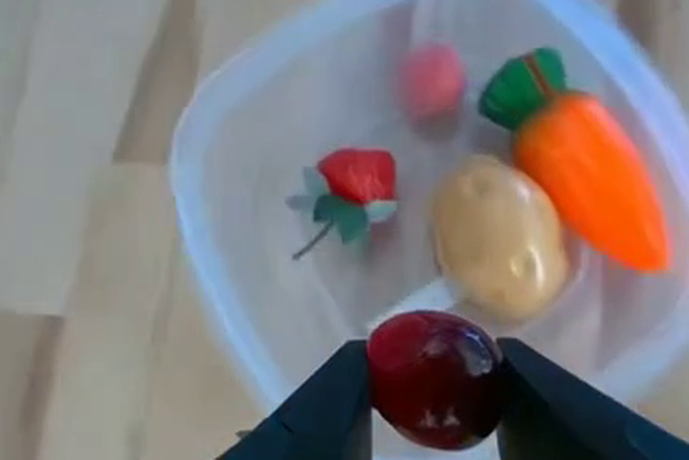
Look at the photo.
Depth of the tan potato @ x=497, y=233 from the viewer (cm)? 19.5 centimeters.
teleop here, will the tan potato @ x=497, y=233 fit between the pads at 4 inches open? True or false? True.
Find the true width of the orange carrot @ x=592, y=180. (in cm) Close to 3.2 centimeters.
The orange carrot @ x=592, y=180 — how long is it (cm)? I'd guess 9.0 centimeters.
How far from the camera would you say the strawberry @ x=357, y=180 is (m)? I'd say 0.220 meters.
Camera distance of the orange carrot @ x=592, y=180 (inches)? About 7.7 inches from the camera.
